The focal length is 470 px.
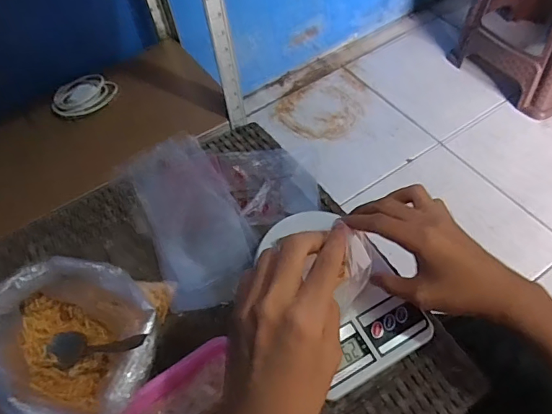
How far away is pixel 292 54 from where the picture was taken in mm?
1317

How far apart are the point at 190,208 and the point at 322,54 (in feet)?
3.16

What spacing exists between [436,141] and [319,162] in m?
0.30

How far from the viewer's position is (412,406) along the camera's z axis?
416mm

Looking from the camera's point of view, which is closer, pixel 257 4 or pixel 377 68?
pixel 257 4

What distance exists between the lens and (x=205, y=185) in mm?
582

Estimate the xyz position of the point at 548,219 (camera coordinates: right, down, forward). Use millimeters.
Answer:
(605, 28, 1005)

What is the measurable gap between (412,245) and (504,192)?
31.93 inches

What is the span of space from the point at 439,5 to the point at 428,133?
0.55 meters

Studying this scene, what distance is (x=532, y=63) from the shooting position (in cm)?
111.2

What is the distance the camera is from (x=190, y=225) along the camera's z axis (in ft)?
1.82

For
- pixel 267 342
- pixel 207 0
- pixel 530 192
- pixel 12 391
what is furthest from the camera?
pixel 530 192

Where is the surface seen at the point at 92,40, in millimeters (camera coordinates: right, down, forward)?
(-356, -324, 940)

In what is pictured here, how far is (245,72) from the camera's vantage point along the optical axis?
1263mm

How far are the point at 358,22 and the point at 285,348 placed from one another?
1.32 metres

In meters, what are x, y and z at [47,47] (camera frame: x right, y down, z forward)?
(-0.411, -0.287, 0.880)

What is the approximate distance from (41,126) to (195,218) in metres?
0.47

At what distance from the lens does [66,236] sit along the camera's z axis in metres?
0.56

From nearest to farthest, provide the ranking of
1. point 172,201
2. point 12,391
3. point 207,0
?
point 12,391
point 172,201
point 207,0

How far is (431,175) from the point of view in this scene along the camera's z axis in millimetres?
1122

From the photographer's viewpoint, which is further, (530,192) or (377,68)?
(377,68)

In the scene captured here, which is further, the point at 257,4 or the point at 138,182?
the point at 257,4

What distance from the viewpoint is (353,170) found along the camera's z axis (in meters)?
1.13
